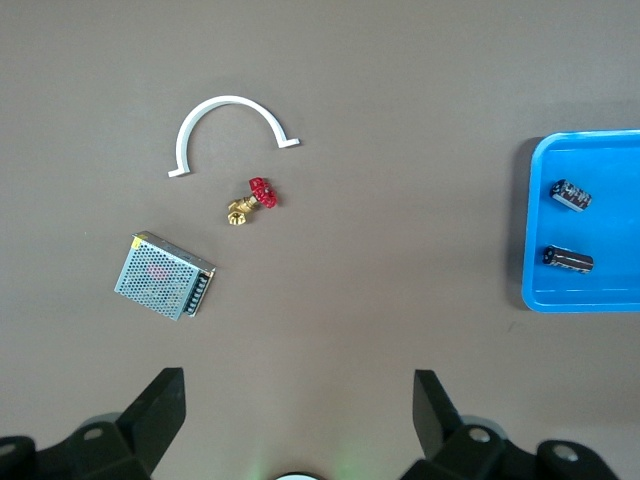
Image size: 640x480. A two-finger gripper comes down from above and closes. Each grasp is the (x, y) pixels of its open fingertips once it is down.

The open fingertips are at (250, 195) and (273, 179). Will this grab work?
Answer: Yes

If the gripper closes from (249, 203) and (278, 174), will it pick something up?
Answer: Yes

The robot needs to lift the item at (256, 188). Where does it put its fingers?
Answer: [[254, 198], [274, 183]]

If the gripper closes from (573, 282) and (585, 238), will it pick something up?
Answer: Yes

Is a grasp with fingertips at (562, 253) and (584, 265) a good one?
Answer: No

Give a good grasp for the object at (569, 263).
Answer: [[558, 271], [568, 242]]

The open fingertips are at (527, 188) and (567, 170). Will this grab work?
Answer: No

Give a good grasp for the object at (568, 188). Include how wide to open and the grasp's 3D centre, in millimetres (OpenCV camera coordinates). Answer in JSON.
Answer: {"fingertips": [[553, 209], [574, 180]], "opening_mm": 49, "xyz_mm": [355, -72, 567]}

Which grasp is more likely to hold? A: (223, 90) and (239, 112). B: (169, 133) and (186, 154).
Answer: A

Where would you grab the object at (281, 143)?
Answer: [[217, 92], [223, 112]]

